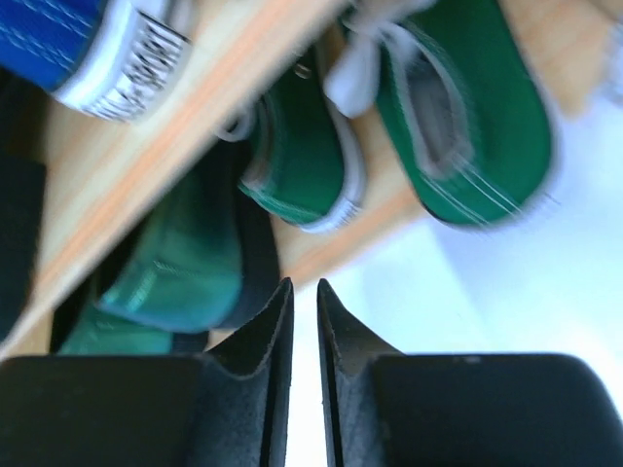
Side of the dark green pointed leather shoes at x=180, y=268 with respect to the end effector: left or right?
Left
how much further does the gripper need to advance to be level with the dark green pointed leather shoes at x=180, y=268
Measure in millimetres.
46 millimetres
